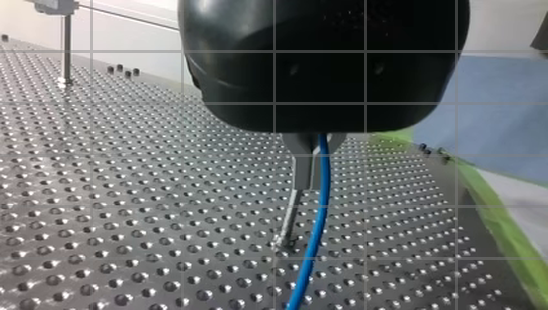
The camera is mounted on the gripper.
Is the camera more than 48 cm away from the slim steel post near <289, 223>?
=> no
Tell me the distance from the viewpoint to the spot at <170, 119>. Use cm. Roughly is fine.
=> In camera coordinates, the spot at <170, 119> has a depth of 50 cm.
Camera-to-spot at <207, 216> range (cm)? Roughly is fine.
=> As far as I can tell, the spot at <207, 216> is 31 cm from the camera.
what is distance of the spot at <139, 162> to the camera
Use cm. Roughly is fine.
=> The spot at <139, 162> is at a depth of 38 cm.
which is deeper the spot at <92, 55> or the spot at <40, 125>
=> As for the spot at <92, 55> and the spot at <40, 125>, the farther away is the spot at <92, 55>.
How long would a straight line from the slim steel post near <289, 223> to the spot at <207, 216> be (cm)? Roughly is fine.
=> Measured in 3D, the distance from the slim steel post near <289, 223> to the spot at <207, 216> is 7 cm.
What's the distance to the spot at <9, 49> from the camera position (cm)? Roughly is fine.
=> The photo places the spot at <9, 49> at a depth of 62 cm.
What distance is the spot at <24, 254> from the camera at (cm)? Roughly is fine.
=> The spot at <24, 254> lies at roughly 23 cm from the camera.
